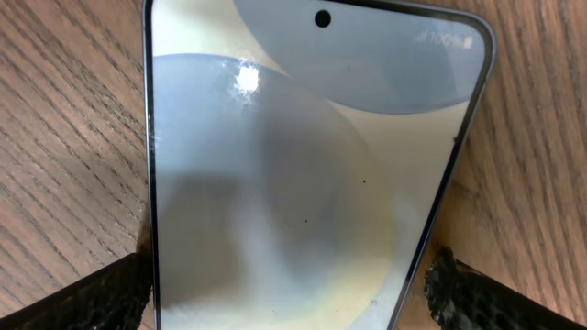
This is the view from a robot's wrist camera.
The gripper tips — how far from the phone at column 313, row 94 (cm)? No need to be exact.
6 centimeters

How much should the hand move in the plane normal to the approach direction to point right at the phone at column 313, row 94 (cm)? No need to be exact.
right by 1 centimeter, then up by 5 centimeters

